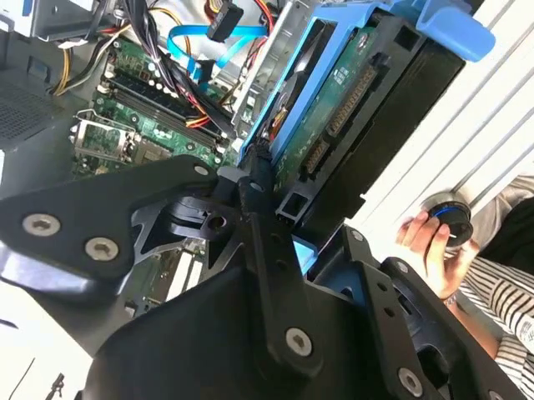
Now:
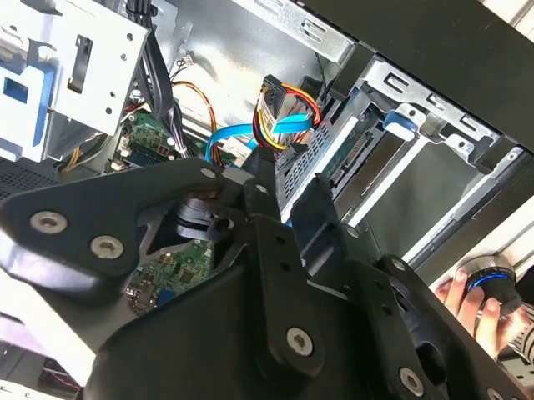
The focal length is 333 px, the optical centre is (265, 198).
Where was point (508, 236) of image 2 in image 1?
[463, 173]
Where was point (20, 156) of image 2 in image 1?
[12, 29]
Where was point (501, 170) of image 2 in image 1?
hidden
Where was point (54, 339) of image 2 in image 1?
on the gripper
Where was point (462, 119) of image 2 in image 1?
out of view
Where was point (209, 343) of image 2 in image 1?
on the gripper
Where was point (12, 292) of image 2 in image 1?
on the gripper
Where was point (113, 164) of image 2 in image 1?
[99, 87]
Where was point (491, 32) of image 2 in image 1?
out of view
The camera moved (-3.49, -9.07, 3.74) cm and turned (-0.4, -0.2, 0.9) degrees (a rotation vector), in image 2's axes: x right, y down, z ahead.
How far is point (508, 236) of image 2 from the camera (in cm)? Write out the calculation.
Match in image 1: (463, 173)
Lens distortion: small
Without the rotation = (463, 173) rotated by (0.4, 0.2, -0.9) degrees = (464, 167)
Parallax in y = 167 - 236 = -69 px
Pixels from centre = 167 - 198 = -31 px
Depth = (focal length × move down - pixels from centre × move ahead) / parallax = (333 × (-9.07) - (-31) × 3.74) / (-69) = (-3020.31 - (-115.94)) / (-69) = -2904.37 / (-69) = 42.1 cm
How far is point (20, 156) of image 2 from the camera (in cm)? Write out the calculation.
Match in image 1: (12, 29)
Lens distortion: small
Without the rotation = (12, 29) rotated by (0.4, 0.2, -0.9) degrees = (10, 31)
Parallax in y = 31 - 156 = -125 px
Pixels from centre = 31 - 198 = -167 px
Depth = (focal length × move down - pixels from centre × move ahead) / parallax = (333 × (-9.07) - (-167) × 3.74) / (-125) = (-3020.31 - (-624.58)) / (-125) = -2395.73 / (-125) = 19.2 cm
